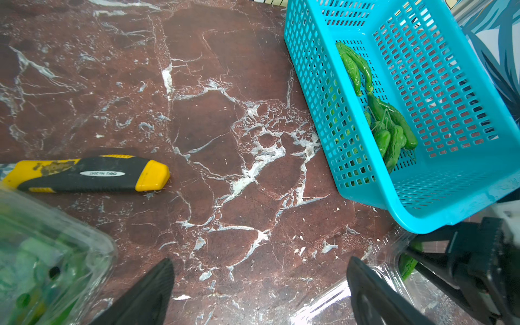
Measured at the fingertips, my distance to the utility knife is 0.188 m.
